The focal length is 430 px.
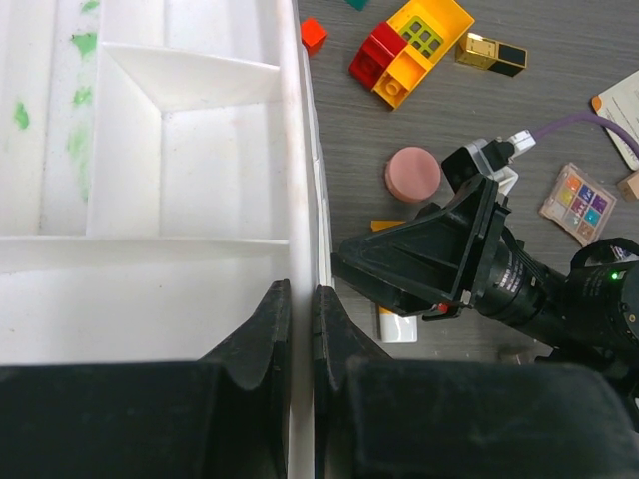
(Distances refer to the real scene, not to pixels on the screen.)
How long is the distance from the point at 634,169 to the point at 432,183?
0.886 feet

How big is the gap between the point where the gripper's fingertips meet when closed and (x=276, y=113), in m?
0.085

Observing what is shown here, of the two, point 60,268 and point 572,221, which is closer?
point 60,268

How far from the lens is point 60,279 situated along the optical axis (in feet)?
0.572

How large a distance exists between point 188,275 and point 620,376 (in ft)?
1.021

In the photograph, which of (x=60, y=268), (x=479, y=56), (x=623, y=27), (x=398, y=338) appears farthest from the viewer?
(x=623, y=27)

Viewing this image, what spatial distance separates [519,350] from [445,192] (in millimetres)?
180

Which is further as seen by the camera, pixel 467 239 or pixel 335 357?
pixel 467 239

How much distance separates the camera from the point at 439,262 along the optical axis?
0.952 ft

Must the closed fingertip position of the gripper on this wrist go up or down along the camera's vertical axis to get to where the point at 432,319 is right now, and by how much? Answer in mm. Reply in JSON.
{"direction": "down", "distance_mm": 43}

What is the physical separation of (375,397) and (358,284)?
304 millimetres

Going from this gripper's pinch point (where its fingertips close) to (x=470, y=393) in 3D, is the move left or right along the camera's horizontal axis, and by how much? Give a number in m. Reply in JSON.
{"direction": "right", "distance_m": 0.018}

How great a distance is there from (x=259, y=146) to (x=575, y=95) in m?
0.483

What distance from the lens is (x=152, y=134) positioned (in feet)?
0.614

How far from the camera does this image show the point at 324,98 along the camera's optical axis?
44.4 centimetres

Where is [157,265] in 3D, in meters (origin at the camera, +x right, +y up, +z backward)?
(-0.067, -0.011, -0.176)

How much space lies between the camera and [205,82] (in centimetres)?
18.0

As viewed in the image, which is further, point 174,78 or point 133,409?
point 174,78

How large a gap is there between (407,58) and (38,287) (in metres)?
0.363

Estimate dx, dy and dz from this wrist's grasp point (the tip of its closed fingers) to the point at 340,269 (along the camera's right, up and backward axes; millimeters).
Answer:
(23, -4, -181)

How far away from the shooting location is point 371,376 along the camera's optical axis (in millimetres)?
34

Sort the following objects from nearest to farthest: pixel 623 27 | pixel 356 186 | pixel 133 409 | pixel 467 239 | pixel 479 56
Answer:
pixel 133 409
pixel 467 239
pixel 356 186
pixel 479 56
pixel 623 27

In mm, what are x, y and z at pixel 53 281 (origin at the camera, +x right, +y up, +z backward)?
(-110, -18, -174)

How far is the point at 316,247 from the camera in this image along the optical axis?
141 mm

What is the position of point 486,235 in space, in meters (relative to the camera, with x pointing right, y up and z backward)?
(0.114, 0.003, -0.299)

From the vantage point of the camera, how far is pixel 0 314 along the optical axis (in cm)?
17.1

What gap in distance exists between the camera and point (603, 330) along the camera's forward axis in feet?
0.903
